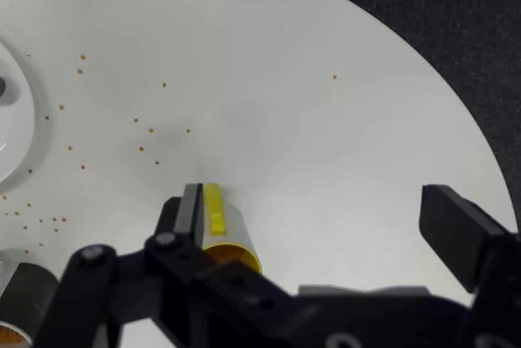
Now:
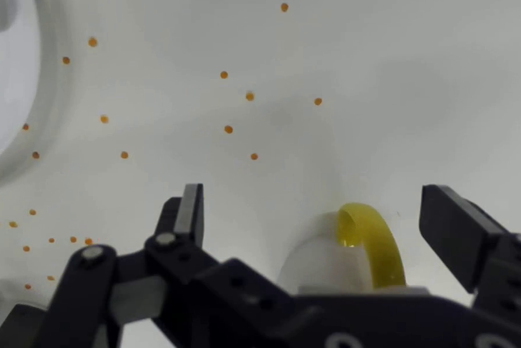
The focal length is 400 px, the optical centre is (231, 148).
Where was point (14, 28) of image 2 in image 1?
[18, 102]
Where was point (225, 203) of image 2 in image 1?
[143, 190]
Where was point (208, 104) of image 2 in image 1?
[128, 136]
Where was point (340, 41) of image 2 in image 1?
[195, 99]
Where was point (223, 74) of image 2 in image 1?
[135, 120]
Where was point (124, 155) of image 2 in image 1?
[83, 167]
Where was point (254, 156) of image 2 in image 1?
[157, 162]
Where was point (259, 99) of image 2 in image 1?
[156, 131]
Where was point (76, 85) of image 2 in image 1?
[53, 130]
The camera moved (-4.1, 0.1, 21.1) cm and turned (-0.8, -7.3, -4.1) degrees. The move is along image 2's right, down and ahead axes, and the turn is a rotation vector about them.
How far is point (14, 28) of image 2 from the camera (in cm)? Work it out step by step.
Same point in image 1: (18, 102)
Lens distortion: small
With the camera's turn undone = (18, 102) rotated by (0.8, 7.3, 4.1) degrees = (83, 87)
Shift in x = 83 - 14 = 69 px
Pixels from centre = 83 - 231 = -148 px
Depth = (focal length × move right - pixels from centre × move ahead) / shift = (400 × (-4.1) - (-148) × 21.1) / 69 = (-1640 - (-3122.8)) / 69 = 1482.8 / 69 = 21.5 cm
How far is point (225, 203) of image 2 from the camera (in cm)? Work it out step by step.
Same point in image 1: (143, 190)
Lens distortion: small
With the camera's turn undone = (143, 190) rotated by (0.8, 7.3, 4.1) degrees = (193, 179)
Shift in x = 193 - 225 = -32 px
Pixels from centre = 193 - 231 = -38 px
Depth = (focal length × move right - pixels from centre × move ahead) / shift = (400 × (-4.1) - (-38) × 21.1) / (-32) = (-1640 - (-801.8)) / (-32) = -838.2 / (-32) = 26.2 cm
